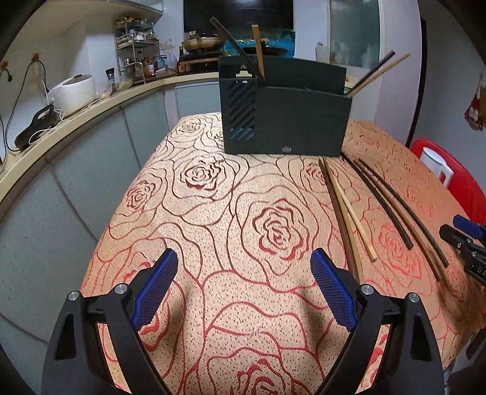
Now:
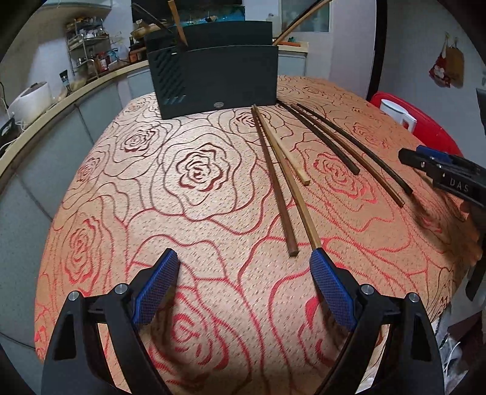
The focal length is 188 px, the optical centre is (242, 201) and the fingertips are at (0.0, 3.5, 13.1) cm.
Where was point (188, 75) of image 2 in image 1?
[261, 113]
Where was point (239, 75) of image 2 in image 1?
[312, 123]
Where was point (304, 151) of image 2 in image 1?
[370, 222]
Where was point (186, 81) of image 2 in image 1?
[257, 119]
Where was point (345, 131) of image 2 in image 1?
[401, 196]
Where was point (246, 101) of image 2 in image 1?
[312, 149]
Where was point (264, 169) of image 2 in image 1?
[339, 241]
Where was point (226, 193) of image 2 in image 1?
[308, 265]
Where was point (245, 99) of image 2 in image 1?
[312, 147]
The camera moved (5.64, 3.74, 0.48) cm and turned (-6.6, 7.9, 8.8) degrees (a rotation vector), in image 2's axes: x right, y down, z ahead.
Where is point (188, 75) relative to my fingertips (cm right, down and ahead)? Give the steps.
In image 1: (261, 113)
Lens distortion: too large to triangulate
Depth ≈ 23.5 cm
Right of the camera ≈ -8.5 cm
Down from the camera ≈ -19.6 cm
Offset = (right, down, depth) - fingertips = (-8.5, -19.6, 23.5) - (0.0, 3.5, 13.1) = (-8.5, -23.1, 10.4) cm
If I closed now, would that point be between the fingertips? no
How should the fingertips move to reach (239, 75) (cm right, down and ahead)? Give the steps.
In image 1: (312, 123)
Lens distortion: too large to triangulate
Depth ≈ 25.1 cm
Right of the camera ≈ -0.5 cm
Down from the camera ≈ -20.2 cm
Offset = (right, down, depth) - fingertips = (-0.5, -20.2, 25.1) - (0.0, 3.5, 13.1) = (-0.5, -23.7, 12.0) cm
If I closed now, would that point be between the fingertips? no
